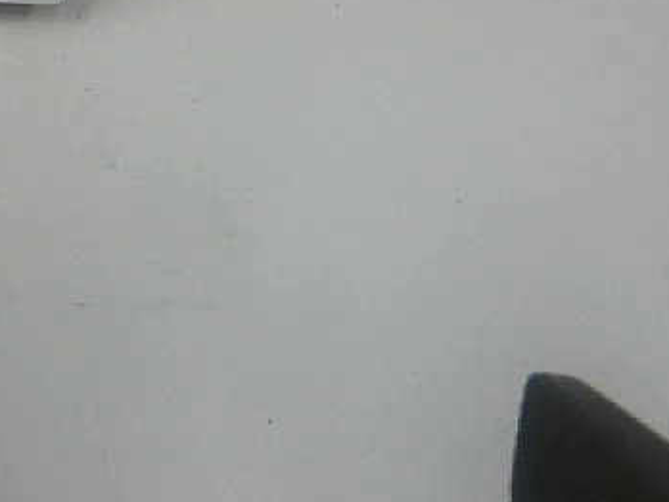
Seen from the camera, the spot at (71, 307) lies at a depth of 411 millimetres.
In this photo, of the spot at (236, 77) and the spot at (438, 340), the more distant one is the spot at (236, 77).
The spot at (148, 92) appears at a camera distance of 491 millimetres.
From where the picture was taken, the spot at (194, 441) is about 382 millimetres away.
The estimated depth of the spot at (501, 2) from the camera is 567 millimetres.
